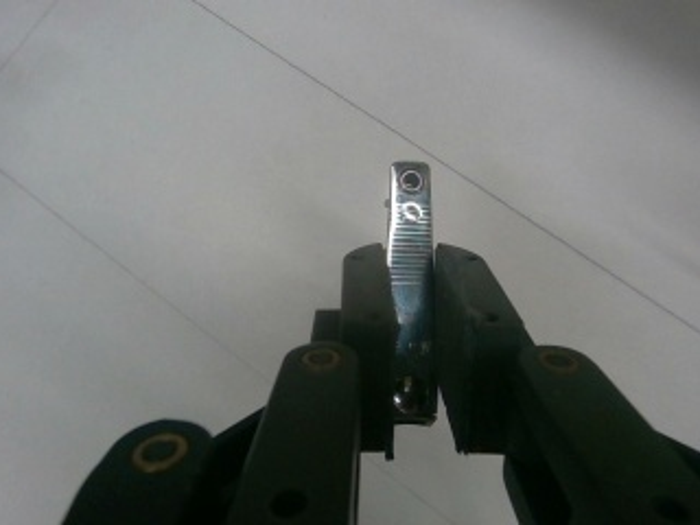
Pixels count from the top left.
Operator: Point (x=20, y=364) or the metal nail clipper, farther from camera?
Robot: point (x=20, y=364)
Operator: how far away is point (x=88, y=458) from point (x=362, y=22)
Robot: 17.7cm
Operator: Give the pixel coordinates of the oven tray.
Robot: not in frame
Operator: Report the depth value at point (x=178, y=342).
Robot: 16.2cm
